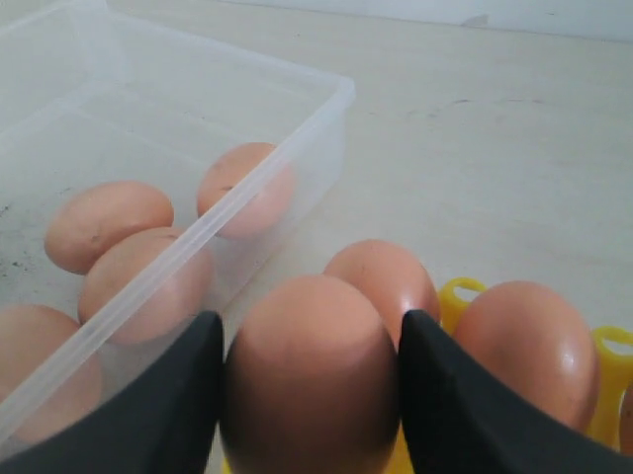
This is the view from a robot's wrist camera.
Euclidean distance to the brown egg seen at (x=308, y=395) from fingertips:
30 mm.
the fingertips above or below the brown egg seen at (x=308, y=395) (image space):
Above.
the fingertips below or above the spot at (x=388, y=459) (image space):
Above.
